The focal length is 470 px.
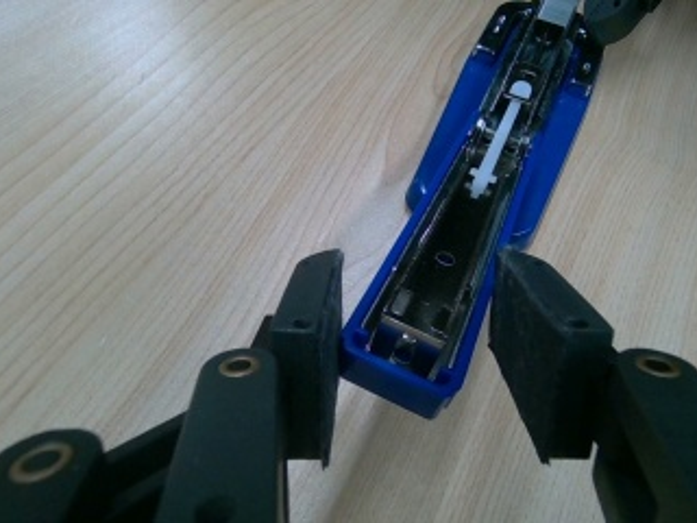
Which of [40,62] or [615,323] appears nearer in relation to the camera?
[615,323]

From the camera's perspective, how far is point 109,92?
20.9 cm

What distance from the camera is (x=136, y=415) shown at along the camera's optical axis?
0.470 feet

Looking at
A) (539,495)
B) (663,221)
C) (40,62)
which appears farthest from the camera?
(40,62)

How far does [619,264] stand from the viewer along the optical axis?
0.564 ft

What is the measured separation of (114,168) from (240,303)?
8.0 cm

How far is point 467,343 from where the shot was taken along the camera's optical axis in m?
0.10

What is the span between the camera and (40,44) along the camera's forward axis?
0.730ft

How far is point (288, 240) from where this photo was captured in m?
0.17

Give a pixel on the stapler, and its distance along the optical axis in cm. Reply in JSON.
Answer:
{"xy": [451, 262], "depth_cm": 11.8}

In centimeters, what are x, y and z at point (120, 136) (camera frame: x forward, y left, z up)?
(19.7, 9.3, 5.1)

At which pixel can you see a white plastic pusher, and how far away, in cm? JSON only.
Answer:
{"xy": [499, 140], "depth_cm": 15.9}

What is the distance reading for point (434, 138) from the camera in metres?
0.19

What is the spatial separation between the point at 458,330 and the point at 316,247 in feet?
0.28

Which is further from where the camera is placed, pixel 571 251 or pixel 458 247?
pixel 571 251

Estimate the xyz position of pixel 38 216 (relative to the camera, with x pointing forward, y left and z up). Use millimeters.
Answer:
(177, 113, 16)

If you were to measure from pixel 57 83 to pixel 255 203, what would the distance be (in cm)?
11.1

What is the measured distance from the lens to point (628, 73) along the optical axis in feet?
0.74

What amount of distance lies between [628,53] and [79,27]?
0.886 ft
